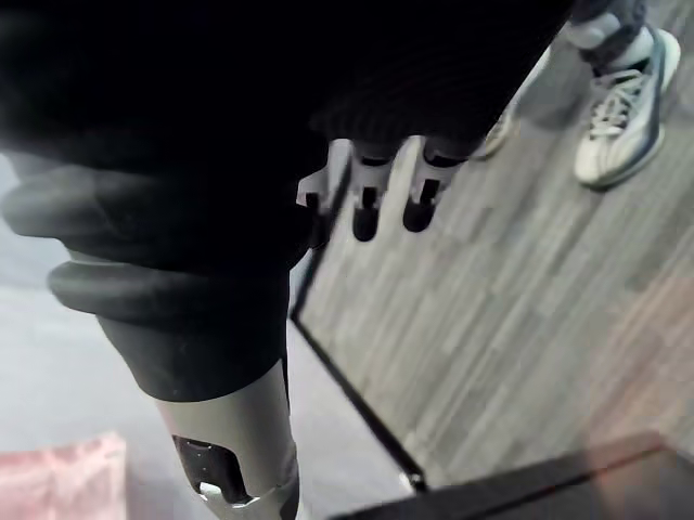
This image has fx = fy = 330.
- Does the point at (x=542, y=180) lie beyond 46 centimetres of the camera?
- yes
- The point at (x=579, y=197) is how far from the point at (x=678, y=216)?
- around 14.1 centimetres
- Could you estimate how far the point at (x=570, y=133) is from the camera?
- around 60.6 centimetres
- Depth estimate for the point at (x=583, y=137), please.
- around 58.4 centimetres
